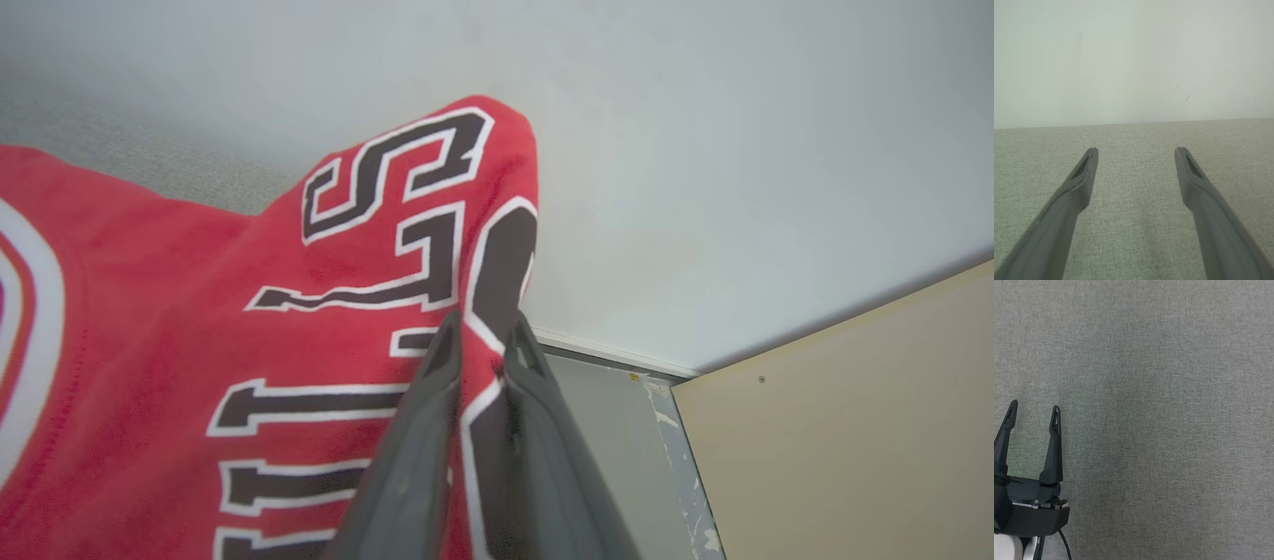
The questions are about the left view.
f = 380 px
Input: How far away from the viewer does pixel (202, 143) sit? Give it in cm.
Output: 31 centimetres
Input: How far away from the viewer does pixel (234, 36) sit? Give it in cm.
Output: 26 centimetres
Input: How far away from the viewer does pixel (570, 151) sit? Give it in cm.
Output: 36 centimetres
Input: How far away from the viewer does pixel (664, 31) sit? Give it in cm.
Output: 28 centimetres
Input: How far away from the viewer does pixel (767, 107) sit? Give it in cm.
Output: 33 centimetres
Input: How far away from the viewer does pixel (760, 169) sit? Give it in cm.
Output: 38 centimetres
